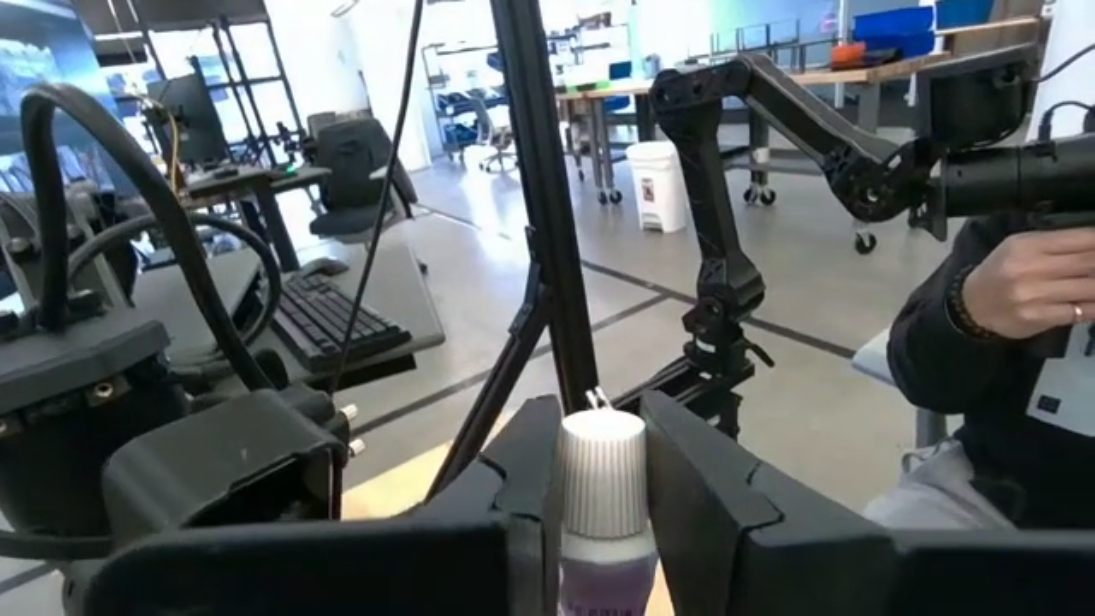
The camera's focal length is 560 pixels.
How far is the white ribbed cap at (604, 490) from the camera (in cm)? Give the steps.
Physical size ≈ 2.1 cm
Endpoints: (602, 409), (606, 537)
Size in pixels = √((606 − 602)² + (537 − 409)²) = 128 px
Distance = focal length × physical size / size in pixels = 560 × 2.1 / 128 = 9.2 cm
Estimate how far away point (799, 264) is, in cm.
294.6
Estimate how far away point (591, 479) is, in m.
0.091
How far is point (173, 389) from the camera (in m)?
0.205
